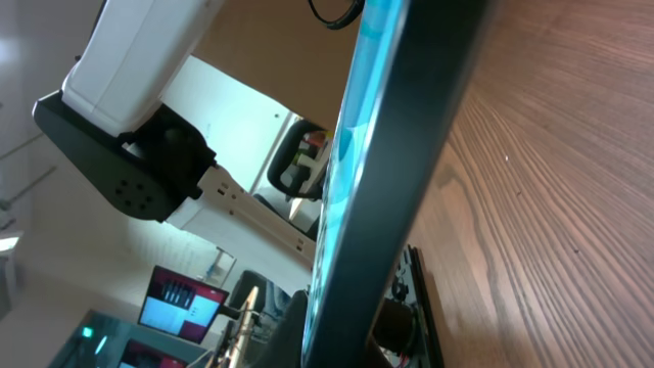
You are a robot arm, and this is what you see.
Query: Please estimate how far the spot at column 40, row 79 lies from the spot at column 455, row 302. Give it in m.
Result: Straight line: 3.096 meters.
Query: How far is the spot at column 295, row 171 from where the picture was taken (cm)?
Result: Around 232.6 centimeters.
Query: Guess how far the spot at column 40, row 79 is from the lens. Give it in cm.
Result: About 237.8 centimeters from the camera.
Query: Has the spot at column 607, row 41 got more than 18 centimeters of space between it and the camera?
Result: yes
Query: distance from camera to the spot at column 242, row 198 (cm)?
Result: Depth: 34.1 centimeters.
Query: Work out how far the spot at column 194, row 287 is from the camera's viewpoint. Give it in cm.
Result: 153.1 centimeters, roughly.
